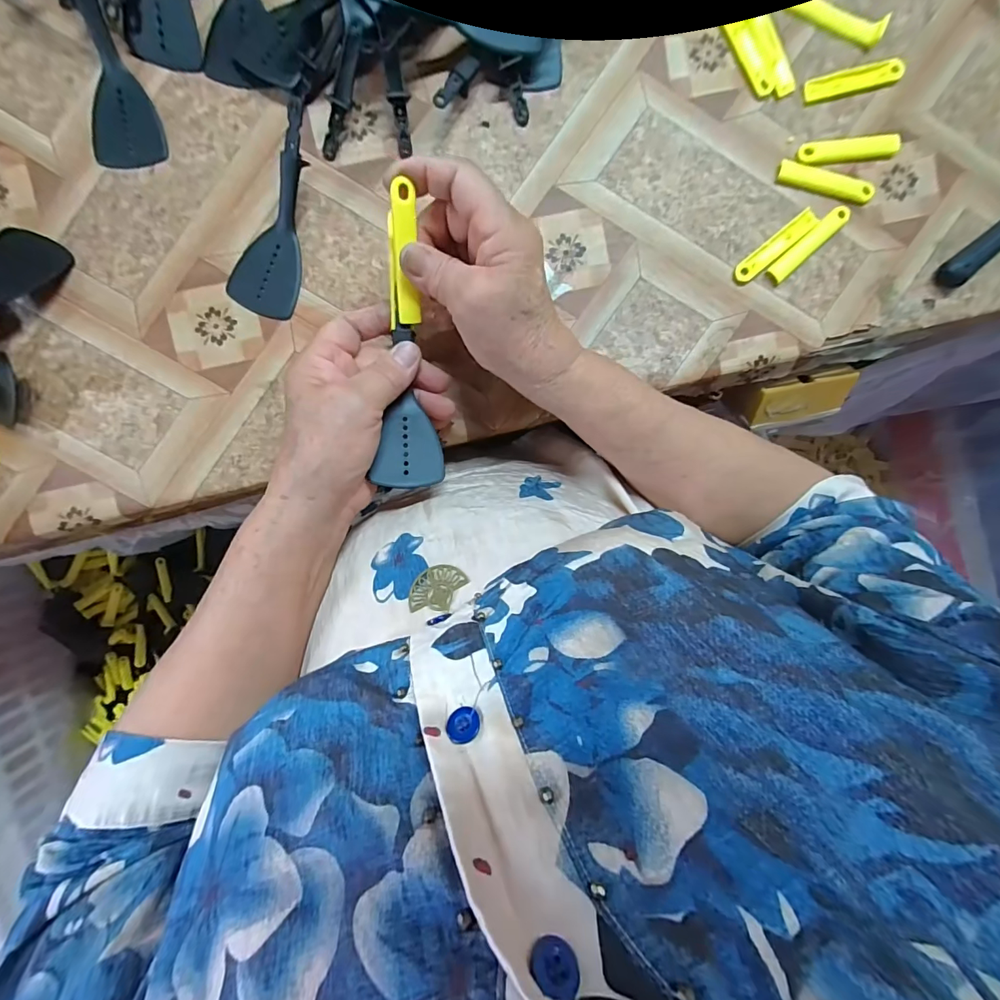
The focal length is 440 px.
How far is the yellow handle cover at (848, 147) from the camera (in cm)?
33.2
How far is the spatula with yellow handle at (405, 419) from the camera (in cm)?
27.7
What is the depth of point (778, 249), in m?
0.330
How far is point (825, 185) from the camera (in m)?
0.332
